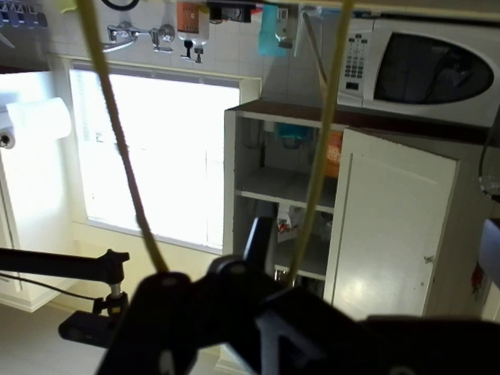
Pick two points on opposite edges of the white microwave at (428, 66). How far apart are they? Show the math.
Real size ≈ 25.0 cm
Edges: (421, 116), (435, 23)
Size in the image = √((435 - 421)² + (116 - 23)²) = 94 px
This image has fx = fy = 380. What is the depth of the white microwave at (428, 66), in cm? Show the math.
Depth = focal length · real size / size in the image = 380 · 25.0 / 94 = 101.1 cm
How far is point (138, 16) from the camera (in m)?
1.651
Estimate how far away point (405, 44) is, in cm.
107.0
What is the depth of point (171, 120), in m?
1.870
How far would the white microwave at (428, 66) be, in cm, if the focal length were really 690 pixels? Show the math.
Depth = focal length · real size / size in the image = 690 · 25.0 / 94 = 183.5 cm
